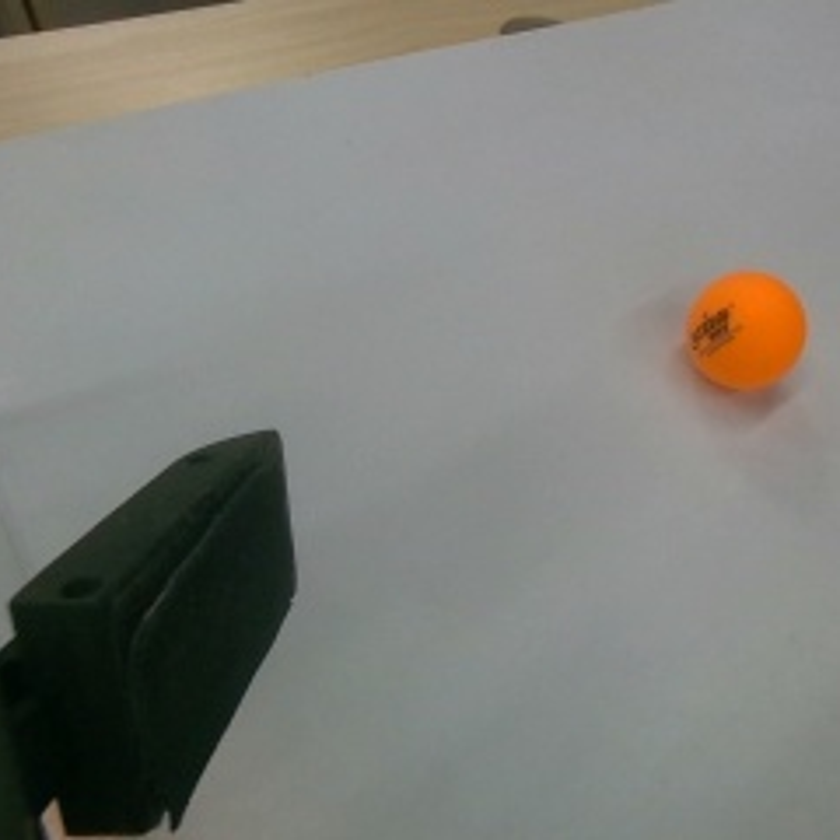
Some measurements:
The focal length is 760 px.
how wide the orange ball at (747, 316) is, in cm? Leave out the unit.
3.9
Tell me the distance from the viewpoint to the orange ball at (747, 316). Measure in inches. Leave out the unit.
9.5
